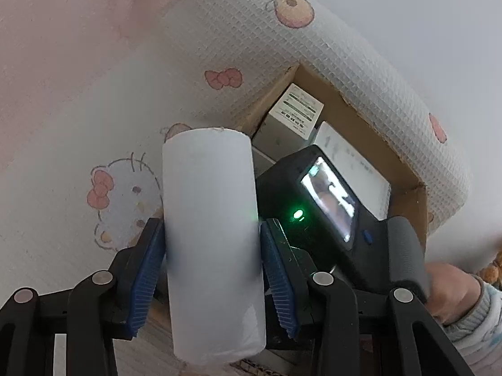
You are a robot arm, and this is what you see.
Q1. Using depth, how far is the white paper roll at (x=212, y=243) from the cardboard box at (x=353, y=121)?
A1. 29 cm.

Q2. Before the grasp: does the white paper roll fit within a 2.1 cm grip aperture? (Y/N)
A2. N.

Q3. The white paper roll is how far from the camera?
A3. 10 cm.

